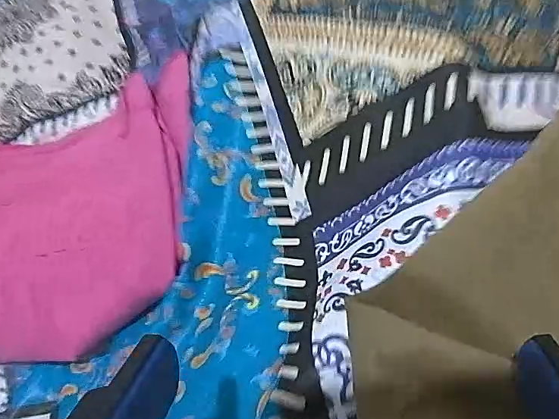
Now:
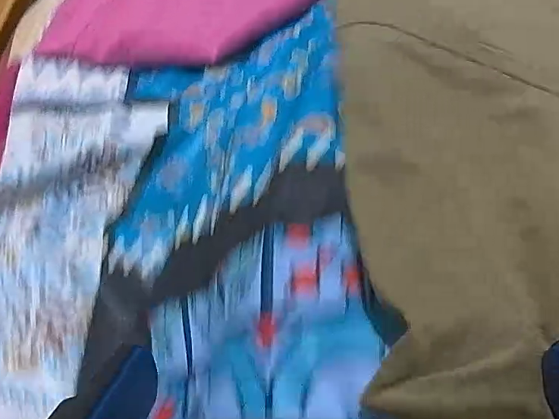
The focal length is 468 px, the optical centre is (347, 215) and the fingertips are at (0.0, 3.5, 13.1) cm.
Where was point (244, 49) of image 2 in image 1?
[100, 341]
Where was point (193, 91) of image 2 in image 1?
[68, 393]
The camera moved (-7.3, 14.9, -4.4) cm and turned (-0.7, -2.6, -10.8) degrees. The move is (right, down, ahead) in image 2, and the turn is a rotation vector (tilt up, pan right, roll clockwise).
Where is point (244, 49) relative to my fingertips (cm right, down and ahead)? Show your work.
Same point in image 1: (100, 341)
Lens distortion: too large to triangulate
Depth by eye ≈ 28.2 cm
Right of the camera ≈ -6.6 cm
Down from the camera ≈ -10.6 cm
Offset = (right, down, depth) - fingertips = (-6.6, -10.6, 28.2) - (0.0, 3.5, 13.1) = (-6.6, -14.1, 15.1) cm
Between the fingers? no
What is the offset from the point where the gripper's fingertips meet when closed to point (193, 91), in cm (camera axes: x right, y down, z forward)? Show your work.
Same point in image 1: (68, 393)
Lens distortion: too large to triangulate
Depth by eye ≈ 27.6 cm
Right of the camera ≈ -9.7 cm
Down from the camera ≈ -7.8 cm
Offset = (right, down, depth) - fingertips = (-9.7, -7.8, 27.6) - (0.0, 3.5, 13.1) = (-9.7, -11.3, 14.5) cm
Between the fingers? no
